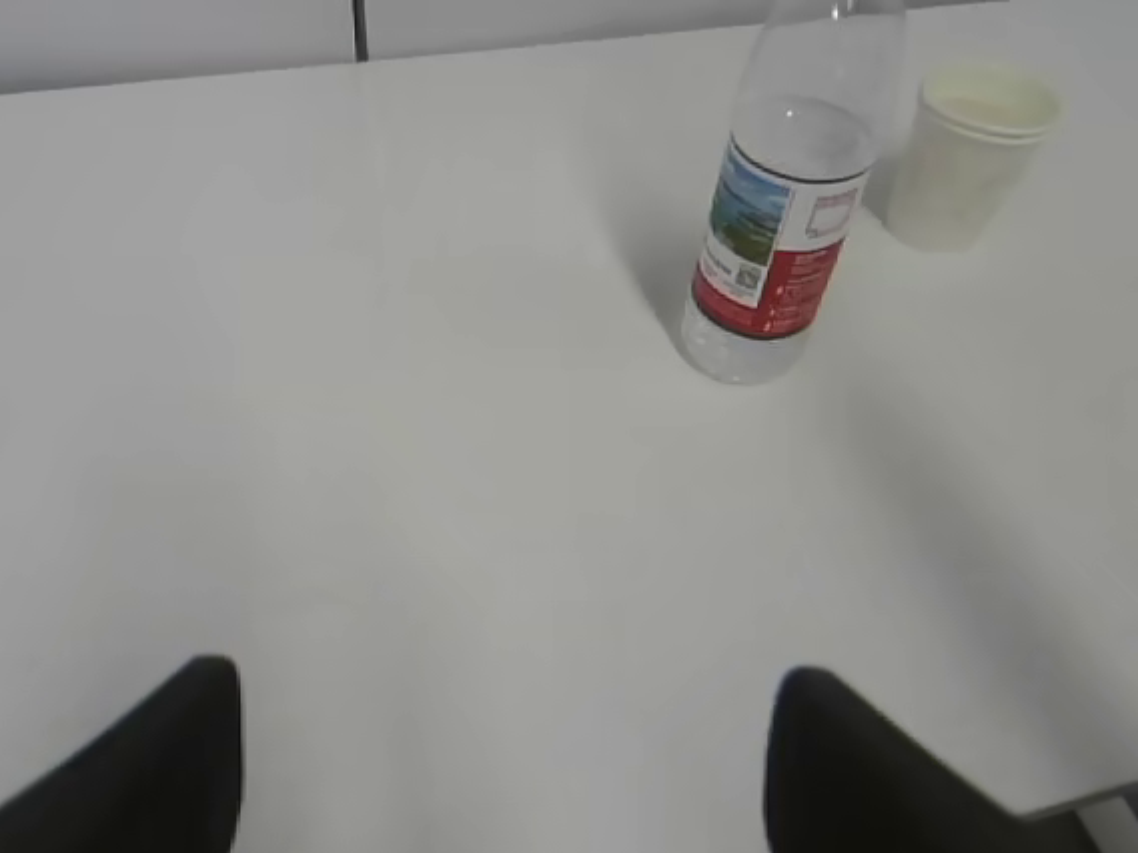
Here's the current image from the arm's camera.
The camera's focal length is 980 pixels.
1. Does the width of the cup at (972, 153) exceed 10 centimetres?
no
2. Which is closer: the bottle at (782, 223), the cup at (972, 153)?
bottle
